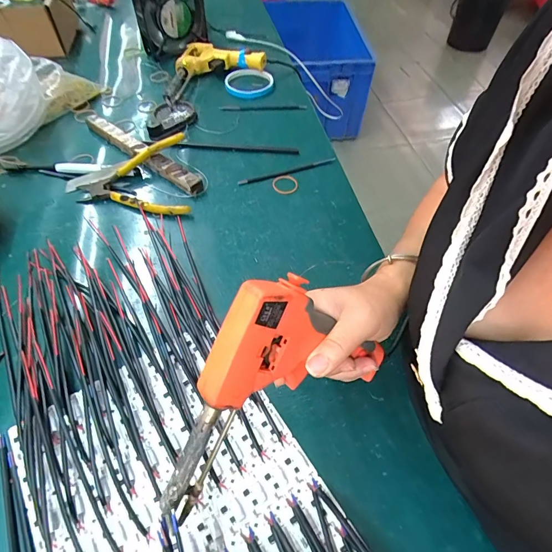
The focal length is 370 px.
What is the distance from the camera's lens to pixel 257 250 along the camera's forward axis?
17.21 inches

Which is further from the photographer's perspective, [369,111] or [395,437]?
[369,111]

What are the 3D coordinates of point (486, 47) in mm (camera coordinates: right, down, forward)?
(1305, -1412, 2290)

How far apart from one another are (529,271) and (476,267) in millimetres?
27

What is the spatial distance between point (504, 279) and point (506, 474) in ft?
0.313

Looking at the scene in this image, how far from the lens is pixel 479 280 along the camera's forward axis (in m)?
0.203

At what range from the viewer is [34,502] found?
28.2 cm

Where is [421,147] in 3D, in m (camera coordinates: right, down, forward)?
(0.708, -0.625, 1.801)

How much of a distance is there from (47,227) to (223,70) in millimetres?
422

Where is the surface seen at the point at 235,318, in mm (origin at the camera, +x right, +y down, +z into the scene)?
(-26, 27, 235)

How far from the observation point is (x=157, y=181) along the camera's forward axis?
497 mm

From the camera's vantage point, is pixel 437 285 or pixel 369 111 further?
pixel 369 111

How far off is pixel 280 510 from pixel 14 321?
0.311 meters

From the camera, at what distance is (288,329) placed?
0.248 metres

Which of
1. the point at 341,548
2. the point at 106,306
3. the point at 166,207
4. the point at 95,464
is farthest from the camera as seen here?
the point at 166,207

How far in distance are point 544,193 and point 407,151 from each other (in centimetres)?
176.9

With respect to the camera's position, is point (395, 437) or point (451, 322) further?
point (395, 437)

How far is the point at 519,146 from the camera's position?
20.4 centimetres

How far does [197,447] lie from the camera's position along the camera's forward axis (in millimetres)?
241

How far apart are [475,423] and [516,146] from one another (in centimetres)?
15.1

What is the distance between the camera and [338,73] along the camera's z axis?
1620 mm

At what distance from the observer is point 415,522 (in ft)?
0.914

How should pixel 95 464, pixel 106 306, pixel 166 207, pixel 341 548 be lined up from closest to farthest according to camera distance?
pixel 341 548, pixel 95 464, pixel 106 306, pixel 166 207
